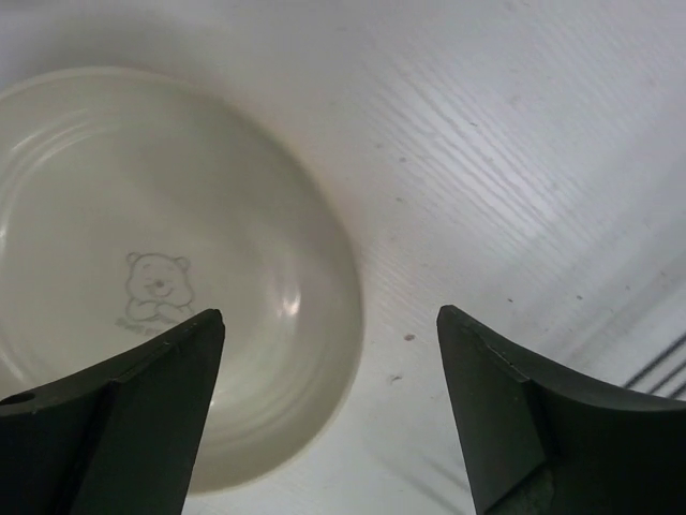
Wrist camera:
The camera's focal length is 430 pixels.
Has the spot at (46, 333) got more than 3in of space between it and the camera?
Yes.

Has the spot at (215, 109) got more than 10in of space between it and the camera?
No.

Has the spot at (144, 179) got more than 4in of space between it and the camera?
Yes.

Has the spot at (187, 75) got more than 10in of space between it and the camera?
No.

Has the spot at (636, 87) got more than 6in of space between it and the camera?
Yes.

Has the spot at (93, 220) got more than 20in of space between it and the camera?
No.

